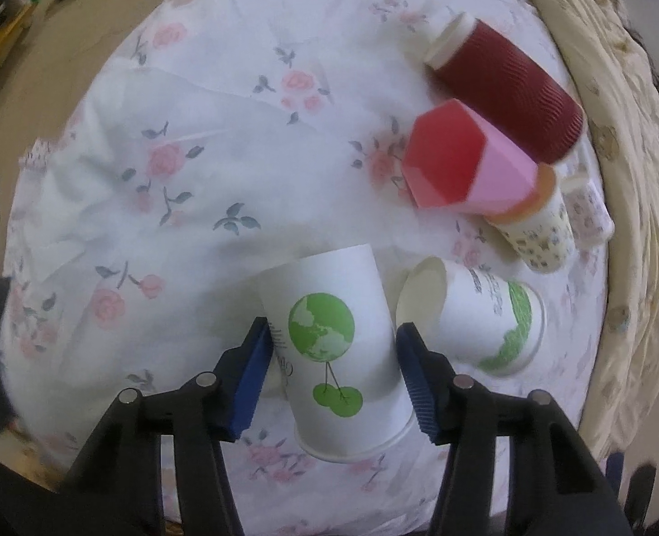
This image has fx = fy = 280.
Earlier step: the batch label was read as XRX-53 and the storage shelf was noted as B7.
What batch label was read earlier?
The batch label was XRX-53.

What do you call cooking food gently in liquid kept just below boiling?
Simmering

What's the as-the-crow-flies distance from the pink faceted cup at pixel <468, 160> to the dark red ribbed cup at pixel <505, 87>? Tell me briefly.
Around 8.5 cm.

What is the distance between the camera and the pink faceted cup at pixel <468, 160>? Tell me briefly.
It's 12.1 cm away.

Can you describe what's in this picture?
A two-fingered gripper is around a white cup on a rose-patterned cloth, with several other cups lying nearby and a cream quilted fabric along the right side.

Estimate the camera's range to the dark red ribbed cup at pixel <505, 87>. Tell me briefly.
13.3 cm or so.

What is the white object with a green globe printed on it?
It is a paper cup.

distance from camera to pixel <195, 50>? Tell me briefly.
Somewhere near 10.7 cm.

